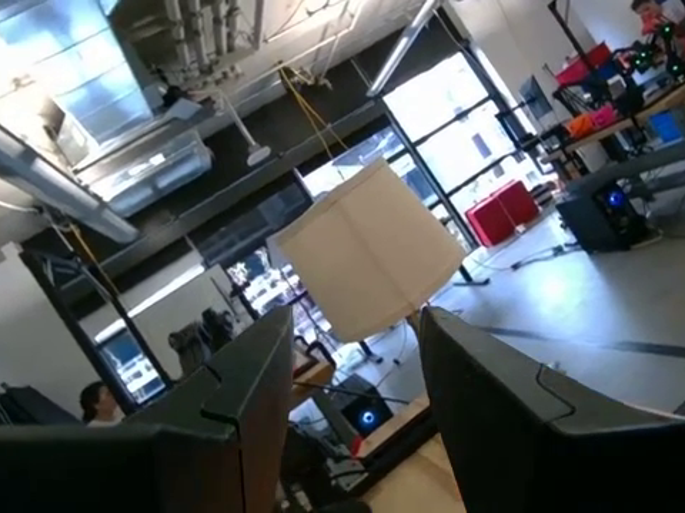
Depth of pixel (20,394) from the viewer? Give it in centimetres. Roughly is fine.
424 centimetres
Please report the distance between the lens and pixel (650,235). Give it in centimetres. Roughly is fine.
355 centimetres
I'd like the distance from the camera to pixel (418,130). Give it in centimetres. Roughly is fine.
506 centimetres
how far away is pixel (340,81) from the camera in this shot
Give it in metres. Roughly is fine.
5.01 metres
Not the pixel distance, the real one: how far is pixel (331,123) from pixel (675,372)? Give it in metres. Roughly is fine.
3.81 metres
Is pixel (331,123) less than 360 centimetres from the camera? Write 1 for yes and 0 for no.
0
